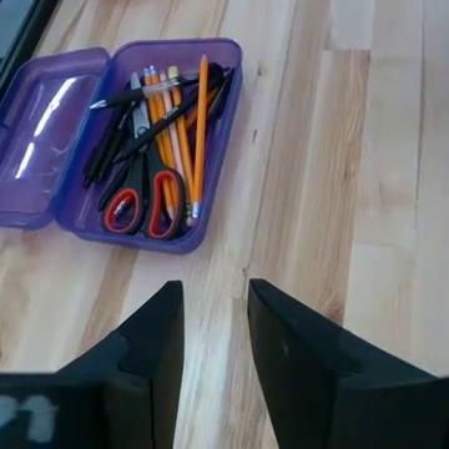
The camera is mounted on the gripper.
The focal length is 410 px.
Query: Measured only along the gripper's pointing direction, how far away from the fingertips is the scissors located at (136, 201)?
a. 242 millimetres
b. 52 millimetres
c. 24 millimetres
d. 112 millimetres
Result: a
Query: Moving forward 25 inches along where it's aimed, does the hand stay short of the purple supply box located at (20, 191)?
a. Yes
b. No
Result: b
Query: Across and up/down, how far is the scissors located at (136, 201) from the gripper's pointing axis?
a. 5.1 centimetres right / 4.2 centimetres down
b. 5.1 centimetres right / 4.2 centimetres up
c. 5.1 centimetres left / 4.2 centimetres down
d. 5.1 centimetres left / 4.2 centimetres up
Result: c
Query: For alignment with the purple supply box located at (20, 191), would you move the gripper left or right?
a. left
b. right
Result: a
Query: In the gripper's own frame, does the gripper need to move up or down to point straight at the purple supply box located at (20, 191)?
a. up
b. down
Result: b
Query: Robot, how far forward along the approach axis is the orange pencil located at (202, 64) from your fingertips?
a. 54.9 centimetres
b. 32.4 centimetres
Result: b
